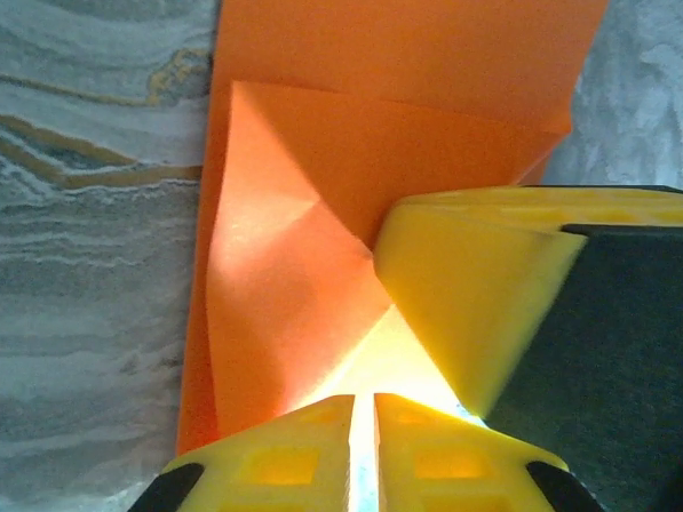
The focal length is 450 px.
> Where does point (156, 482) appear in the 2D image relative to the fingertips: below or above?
In the 2D image, point (156, 482) is below the fingertips.
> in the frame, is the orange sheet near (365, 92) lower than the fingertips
No.
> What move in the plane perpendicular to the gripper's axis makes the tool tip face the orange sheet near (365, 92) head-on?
0.0 cm right and 6.3 cm up, then it's aligned.
